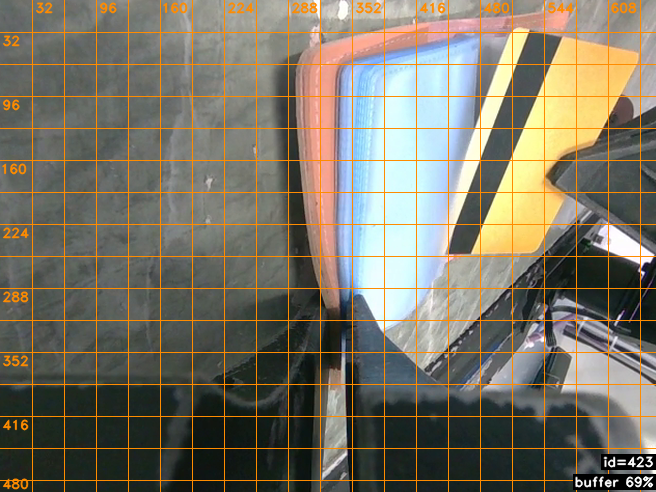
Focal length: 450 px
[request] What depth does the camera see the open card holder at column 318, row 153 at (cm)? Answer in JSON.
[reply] {"result_cm": 11.1}
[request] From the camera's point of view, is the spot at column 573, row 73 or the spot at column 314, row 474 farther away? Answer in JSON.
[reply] {"result": "spot at column 573, row 73"}
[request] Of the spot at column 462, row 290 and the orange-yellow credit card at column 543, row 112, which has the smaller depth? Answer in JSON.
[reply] {"result": "orange-yellow credit card at column 543, row 112"}
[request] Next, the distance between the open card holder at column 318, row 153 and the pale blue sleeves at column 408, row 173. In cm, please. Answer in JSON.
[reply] {"result_cm": 4.1}
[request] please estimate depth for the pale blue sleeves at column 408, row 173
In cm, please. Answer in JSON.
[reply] {"result_cm": 14.1}
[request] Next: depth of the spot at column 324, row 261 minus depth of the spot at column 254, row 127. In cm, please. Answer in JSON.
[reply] {"result_cm": 2.3}
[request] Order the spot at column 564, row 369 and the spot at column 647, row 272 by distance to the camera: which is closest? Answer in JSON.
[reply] {"result": "spot at column 647, row 272"}
